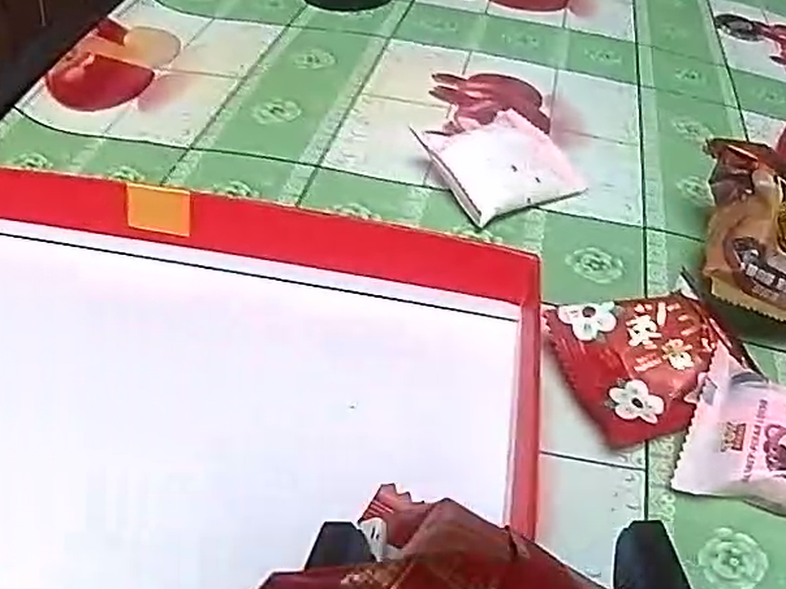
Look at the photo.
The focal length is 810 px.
Q1. If this photo were flipped horizontally, which side would the red packet at <633, 359> be on, right or left?
A1. left

Q2. Which direction of camera yaw, left or right, would take the red packet at <633, 359> farther from the middle of the image?
A2. left

